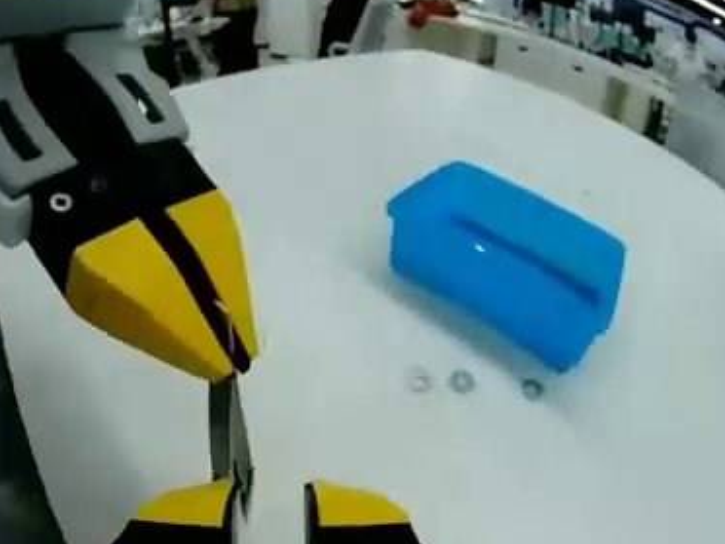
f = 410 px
how far away is the spot at pixel (x=26, y=123) from the camera in this shot
Roughly is fine.
7 cm.

I'm trying to tell which is farther from the camera, the spot at pixel (x=174, y=59) or the spot at pixel (x=92, y=30).
The spot at pixel (x=174, y=59).

In the actual world, the spot at pixel (x=26, y=123) is how far from the spot at pixel (x=320, y=227)? Roughly is fine.
27 cm.

So how far is the spot at pixel (x=363, y=336) from the spot at pixel (x=168, y=100)? Roughly is fine.
18 cm.

How much is the distance from the spot at pixel (x=230, y=149) to the spot at pixel (x=174, y=59)? Roughly is fine.
178 cm.

